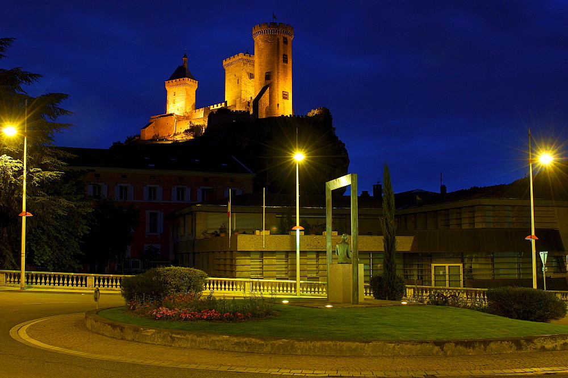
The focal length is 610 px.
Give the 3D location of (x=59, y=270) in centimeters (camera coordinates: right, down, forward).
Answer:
(-1552, 561, 4231)

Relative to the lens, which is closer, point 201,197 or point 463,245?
point 463,245

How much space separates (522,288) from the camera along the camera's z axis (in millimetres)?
19281

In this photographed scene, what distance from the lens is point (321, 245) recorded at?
42.2m

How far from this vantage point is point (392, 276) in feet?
78.0

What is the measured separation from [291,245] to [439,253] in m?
11.0

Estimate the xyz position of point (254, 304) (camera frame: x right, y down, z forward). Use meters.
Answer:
(-0.80, 3.08, 16.38)

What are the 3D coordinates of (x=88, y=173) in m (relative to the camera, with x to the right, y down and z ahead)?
(-20.35, -1.60, 63.88)

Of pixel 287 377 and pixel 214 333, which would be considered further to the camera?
pixel 214 333

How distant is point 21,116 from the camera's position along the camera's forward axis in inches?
1409

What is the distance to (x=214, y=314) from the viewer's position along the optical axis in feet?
49.6

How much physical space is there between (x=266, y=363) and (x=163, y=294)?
8.08 meters

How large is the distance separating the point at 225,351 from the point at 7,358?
410 cm

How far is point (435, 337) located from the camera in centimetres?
1286

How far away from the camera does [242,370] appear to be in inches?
422

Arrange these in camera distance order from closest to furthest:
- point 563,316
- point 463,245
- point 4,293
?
point 563,316 < point 4,293 < point 463,245

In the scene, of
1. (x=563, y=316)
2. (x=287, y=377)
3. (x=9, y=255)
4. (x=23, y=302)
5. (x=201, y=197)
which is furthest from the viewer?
(x=201, y=197)

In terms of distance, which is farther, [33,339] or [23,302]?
[23,302]

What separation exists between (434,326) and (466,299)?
31.5ft

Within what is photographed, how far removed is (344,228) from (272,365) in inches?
1543

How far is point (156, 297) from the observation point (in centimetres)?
1862

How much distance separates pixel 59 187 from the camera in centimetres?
3972

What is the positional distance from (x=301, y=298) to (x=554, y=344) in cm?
1223
